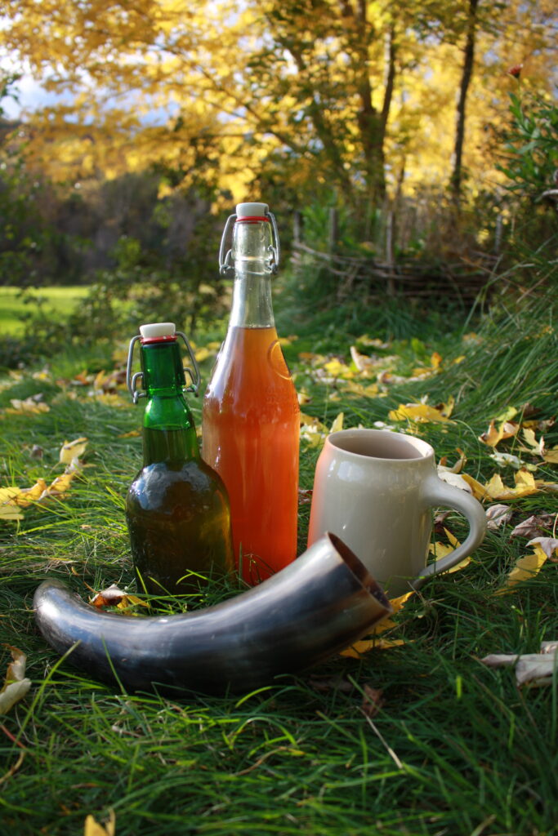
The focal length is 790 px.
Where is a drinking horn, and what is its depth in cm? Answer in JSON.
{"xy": [221, 629], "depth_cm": 53.5}
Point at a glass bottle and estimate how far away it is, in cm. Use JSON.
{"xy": [255, 407], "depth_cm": 67.1}
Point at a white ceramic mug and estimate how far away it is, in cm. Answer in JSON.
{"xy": [388, 504], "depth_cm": 60.5}
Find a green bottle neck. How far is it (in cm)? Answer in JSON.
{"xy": [166, 407], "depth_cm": 60.9}
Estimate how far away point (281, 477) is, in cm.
67.9
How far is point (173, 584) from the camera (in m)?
0.64
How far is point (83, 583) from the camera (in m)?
0.71
